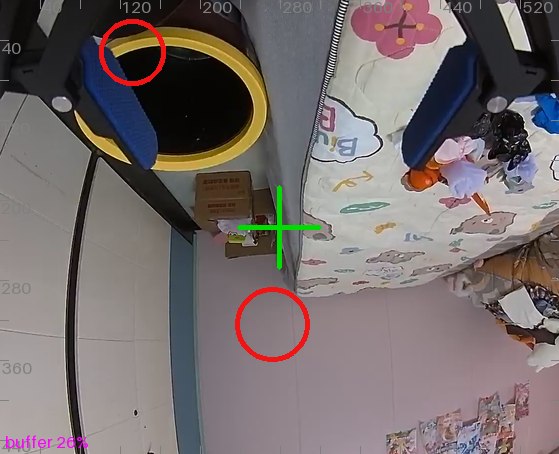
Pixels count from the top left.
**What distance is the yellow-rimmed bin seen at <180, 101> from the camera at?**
Approx. 51.1 cm.

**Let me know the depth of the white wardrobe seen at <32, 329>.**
Approx. 54.8 cm.

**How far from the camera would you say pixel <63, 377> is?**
Approx. 61.7 cm.

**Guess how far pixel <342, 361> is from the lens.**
Approx. 169.0 cm.

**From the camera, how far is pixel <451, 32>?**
Approx. 21.7 cm.

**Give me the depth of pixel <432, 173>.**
Approx. 46.2 cm.

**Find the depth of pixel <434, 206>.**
Approx. 64.8 cm.

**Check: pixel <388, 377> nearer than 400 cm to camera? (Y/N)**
Y.

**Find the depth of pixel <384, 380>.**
Approx. 162.3 cm.

